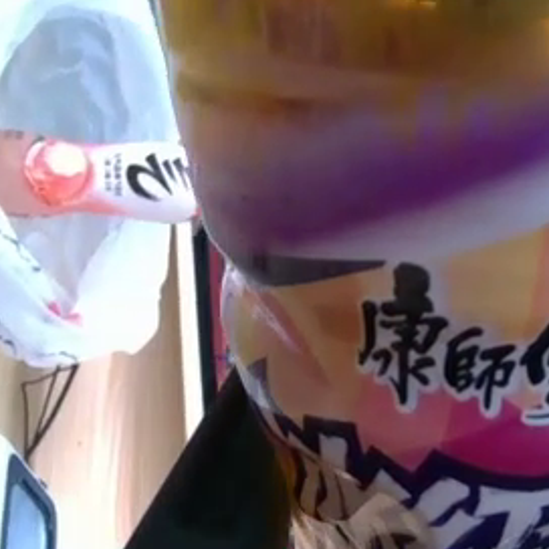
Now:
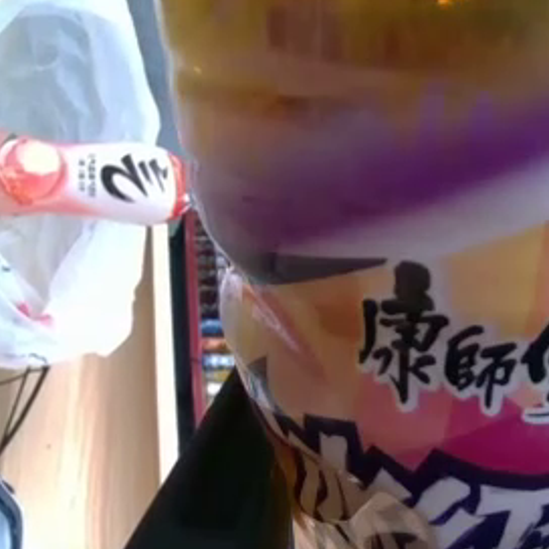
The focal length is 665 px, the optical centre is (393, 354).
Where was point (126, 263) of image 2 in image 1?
[151, 261]
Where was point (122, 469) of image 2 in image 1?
[151, 464]
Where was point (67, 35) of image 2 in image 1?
[92, 37]
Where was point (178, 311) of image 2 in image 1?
[202, 309]
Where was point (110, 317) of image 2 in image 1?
[136, 316]
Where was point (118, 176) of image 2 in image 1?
[143, 175]
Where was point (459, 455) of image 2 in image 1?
on the gripper
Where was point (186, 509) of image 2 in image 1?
on the gripper
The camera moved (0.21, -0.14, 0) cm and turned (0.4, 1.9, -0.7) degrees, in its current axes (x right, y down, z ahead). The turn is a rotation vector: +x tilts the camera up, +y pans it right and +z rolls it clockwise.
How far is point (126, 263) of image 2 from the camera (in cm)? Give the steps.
Same point in image 1: (151, 261)
Lens distortion: small
With the camera's turn undone = (151, 261) rotated by (-0.4, -1.9, 0.7) degrees = (127, 261)
Parallax in y = 261 - 263 = -2 px, too small to triangulate
Depth ~ 63.6 cm
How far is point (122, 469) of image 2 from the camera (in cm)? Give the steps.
Same point in image 1: (151, 464)
Lens distortion: small
With the camera's turn undone = (151, 464) rotated by (-0.4, -1.9, 0.7) degrees = (124, 467)
Parallax in x = 124 - 122 = 2 px, too small to triangulate
Depth ~ 75.0 cm
